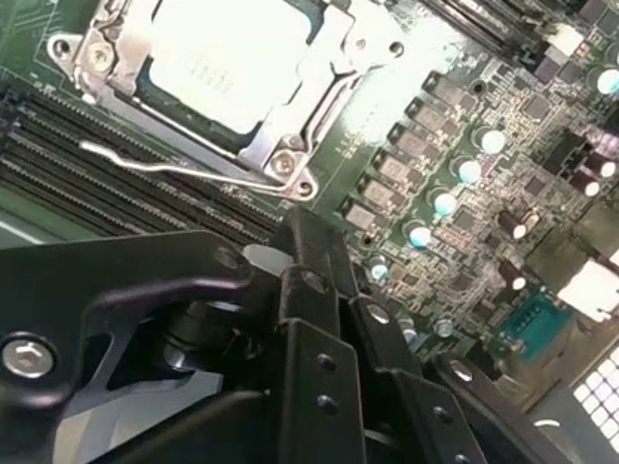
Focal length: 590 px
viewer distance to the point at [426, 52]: 205 millimeters.
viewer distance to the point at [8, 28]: 189 millimeters.
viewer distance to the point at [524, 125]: 218 millimeters.
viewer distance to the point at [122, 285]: 88 millimeters.
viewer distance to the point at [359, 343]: 114 millimeters.
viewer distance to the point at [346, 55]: 198 millimeters.
